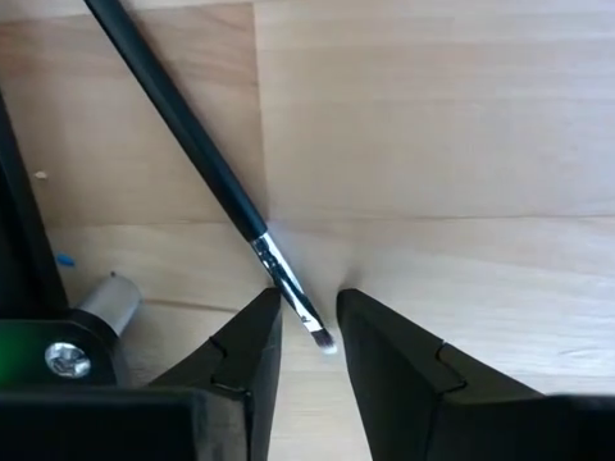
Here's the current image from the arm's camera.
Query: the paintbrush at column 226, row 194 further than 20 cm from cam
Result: no
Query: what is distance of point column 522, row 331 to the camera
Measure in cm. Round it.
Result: 11 cm
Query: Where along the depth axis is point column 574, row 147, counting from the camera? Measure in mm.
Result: 87 mm
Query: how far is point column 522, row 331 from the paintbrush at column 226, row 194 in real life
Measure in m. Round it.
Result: 0.08 m
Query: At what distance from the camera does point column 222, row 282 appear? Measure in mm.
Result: 104 mm
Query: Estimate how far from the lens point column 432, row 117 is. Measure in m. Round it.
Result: 0.08 m
